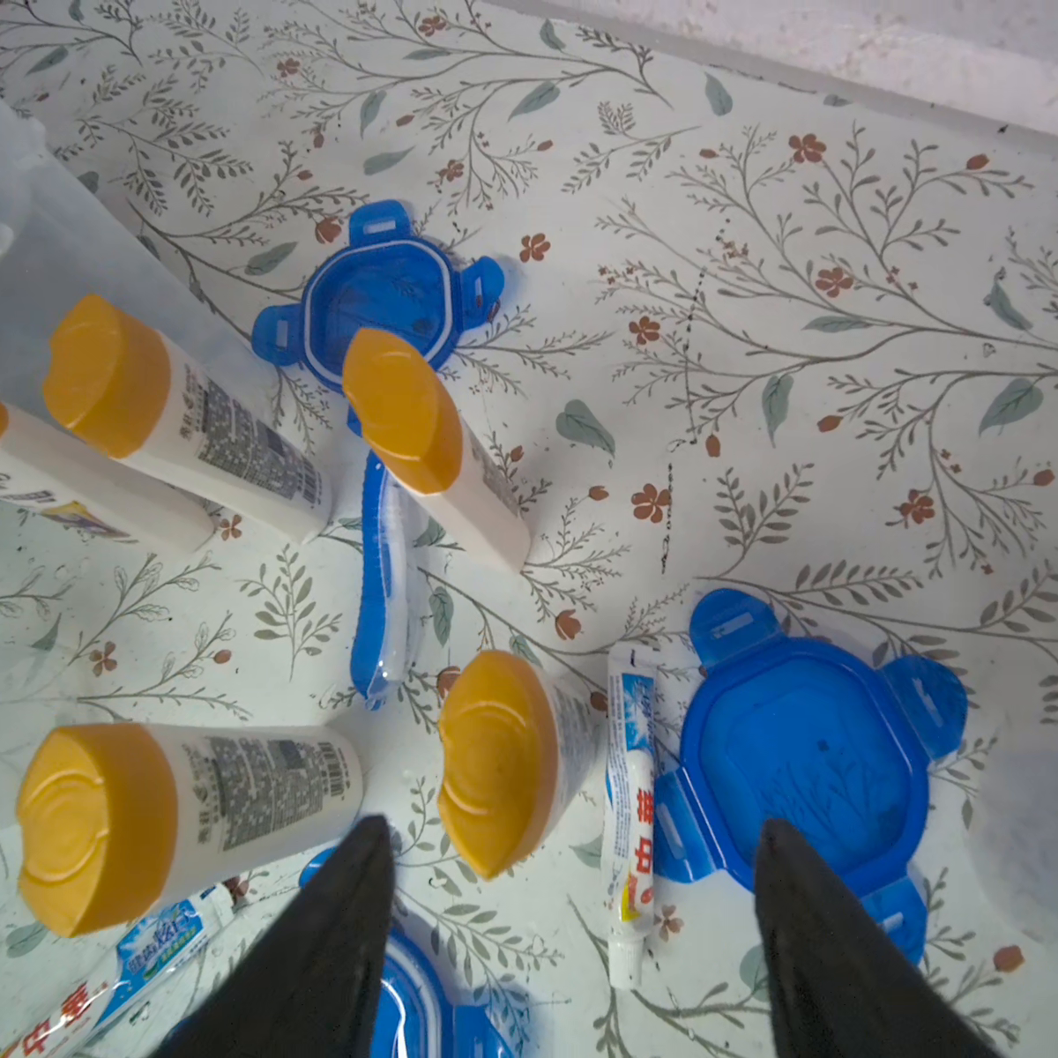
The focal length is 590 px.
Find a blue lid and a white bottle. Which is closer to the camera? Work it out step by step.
Blue lid: at (812, 740), depth ≈ 21.6 cm
White bottle: at (136, 398), depth ≈ 17.1 cm
Comparison: 17.1 < 21.6
Closer: white bottle
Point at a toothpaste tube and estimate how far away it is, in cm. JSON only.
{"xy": [629, 817], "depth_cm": 20.9}
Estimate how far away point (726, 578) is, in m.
0.245
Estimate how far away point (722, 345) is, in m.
0.277
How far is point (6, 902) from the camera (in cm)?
24.3
